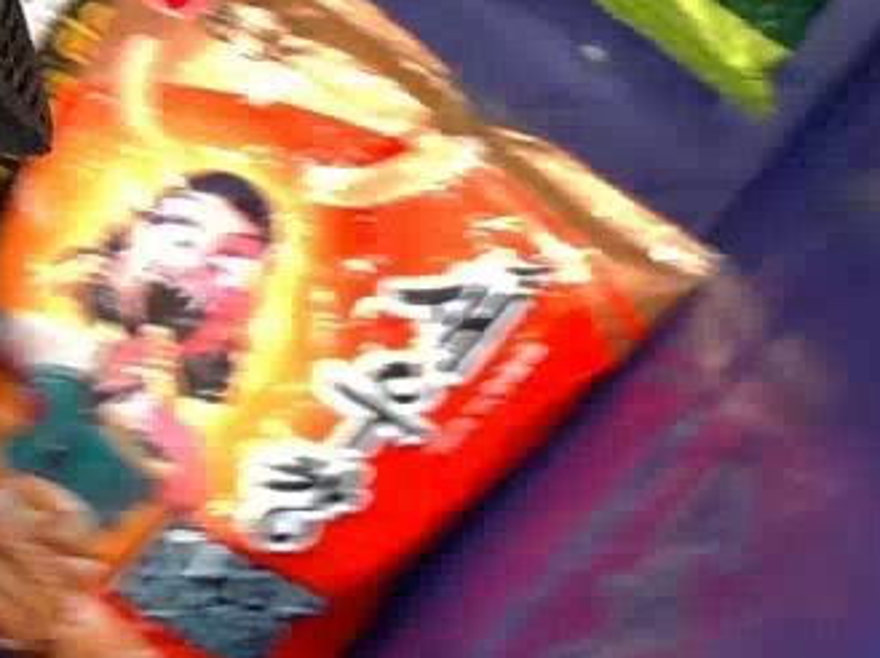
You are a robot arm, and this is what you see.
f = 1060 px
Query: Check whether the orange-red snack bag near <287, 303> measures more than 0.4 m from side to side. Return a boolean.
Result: false
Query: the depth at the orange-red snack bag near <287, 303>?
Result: 10.6 in
